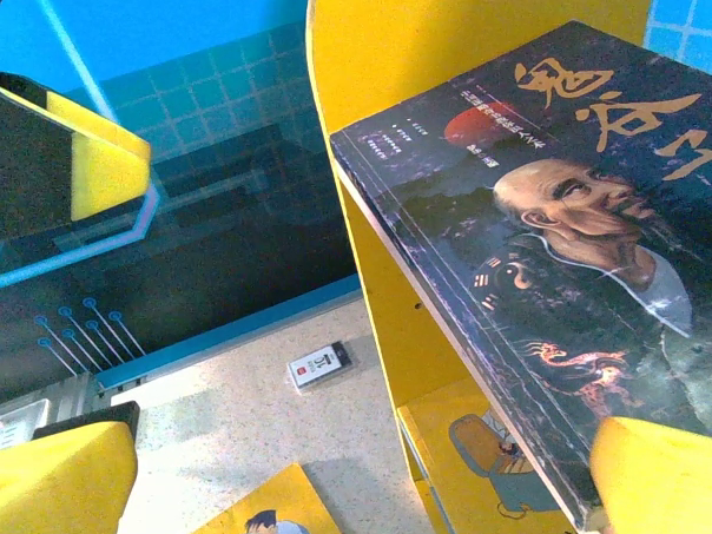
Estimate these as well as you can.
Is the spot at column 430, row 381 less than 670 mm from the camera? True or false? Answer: true
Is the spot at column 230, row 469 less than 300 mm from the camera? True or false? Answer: false
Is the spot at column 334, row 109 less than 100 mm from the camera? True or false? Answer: false
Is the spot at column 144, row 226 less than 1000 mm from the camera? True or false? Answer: true
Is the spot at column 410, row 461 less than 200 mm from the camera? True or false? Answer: false
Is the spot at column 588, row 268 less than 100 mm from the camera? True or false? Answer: false
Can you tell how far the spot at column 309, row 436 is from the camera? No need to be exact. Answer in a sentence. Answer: In camera coordinates, the spot at column 309, row 436 has a depth of 583 mm.
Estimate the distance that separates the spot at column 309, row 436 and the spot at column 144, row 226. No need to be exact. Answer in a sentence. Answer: From the spot at column 309, row 436 to the spot at column 144, row 226 it is 367 mm.
